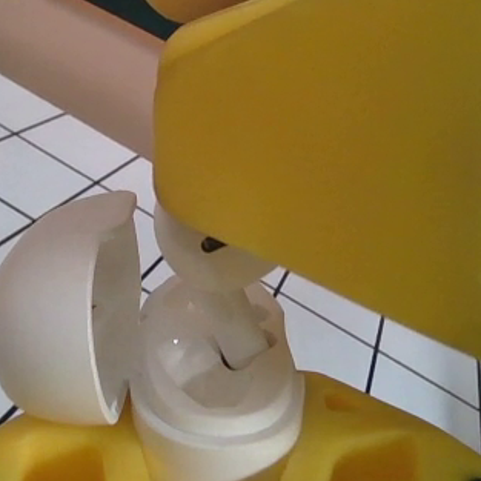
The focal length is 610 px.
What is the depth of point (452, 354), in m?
0.574
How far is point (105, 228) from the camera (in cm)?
7.6
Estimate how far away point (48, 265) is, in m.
0.068
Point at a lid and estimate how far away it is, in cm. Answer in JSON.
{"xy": [63, 298], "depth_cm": 6.4}
